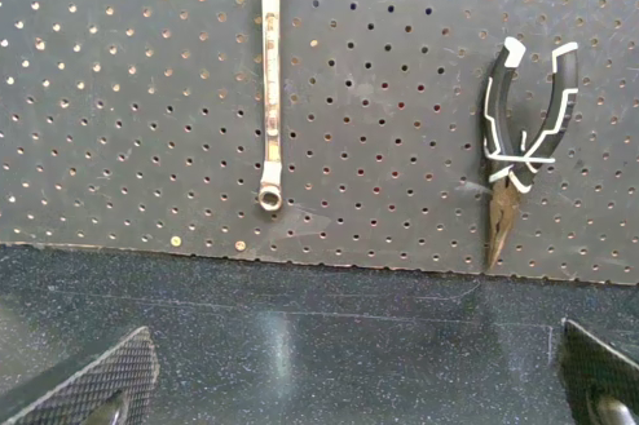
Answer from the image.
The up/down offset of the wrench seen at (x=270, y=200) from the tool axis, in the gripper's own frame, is 76 mm down.
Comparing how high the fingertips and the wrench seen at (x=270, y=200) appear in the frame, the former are lower.
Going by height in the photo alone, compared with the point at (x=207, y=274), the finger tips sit lower.
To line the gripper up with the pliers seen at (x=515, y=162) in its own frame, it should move 101 mm right and 32 mm down.
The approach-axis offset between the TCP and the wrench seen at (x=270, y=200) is 213 mm.
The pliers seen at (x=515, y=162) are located 224 mm from the end effector's fingertips.
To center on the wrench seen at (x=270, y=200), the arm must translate left.
